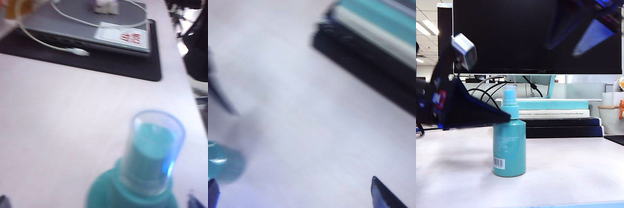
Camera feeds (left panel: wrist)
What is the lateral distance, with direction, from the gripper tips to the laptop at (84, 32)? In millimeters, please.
Left by 52 mm.

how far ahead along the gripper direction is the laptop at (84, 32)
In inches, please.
13 in.

